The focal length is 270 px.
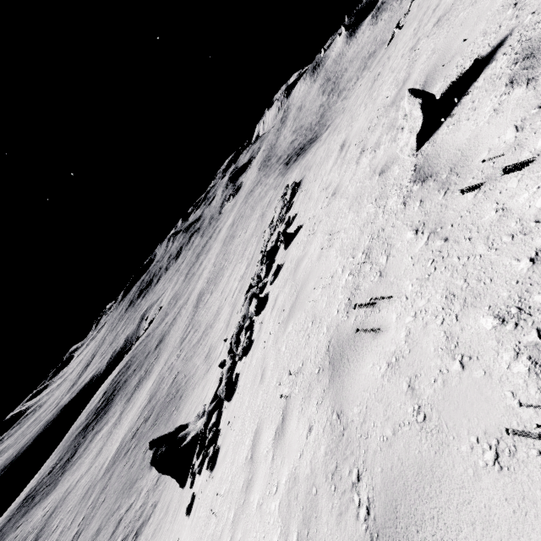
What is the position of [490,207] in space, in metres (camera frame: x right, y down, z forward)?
(1.50, -0.43, 1.85)

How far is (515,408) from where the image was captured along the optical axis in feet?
3.84

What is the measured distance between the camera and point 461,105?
9.62 ft

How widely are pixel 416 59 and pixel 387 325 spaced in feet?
21.5

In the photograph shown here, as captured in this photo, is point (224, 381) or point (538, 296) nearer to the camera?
point (538, 296)

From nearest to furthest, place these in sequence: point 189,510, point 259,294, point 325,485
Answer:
point 325,485 < point 189,510 < point 259,294

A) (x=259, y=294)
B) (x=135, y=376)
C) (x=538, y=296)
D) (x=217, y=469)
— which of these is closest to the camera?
(x=538, y=296)

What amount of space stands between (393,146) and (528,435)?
4319 mm

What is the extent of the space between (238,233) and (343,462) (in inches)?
1721

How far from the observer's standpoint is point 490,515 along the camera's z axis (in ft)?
3.52

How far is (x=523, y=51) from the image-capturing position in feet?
7.72

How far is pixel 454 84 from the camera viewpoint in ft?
11.0

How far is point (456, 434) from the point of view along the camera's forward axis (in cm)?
135

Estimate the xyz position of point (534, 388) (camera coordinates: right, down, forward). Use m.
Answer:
(1.11, 0.50, 1.14)

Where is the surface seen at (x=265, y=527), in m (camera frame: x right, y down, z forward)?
(-0.05, 2.50, 2.63)

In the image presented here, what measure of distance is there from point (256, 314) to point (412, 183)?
7.22 meters

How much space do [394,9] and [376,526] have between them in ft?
289

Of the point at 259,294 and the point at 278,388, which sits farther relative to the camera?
the point at 259,294

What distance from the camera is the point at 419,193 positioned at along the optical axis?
9.33ft

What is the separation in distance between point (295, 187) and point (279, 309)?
13.0m

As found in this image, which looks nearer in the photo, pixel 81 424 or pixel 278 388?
pixel 278 388

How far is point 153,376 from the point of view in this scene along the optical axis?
39.5 meters

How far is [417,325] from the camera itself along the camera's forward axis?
76.8 inches
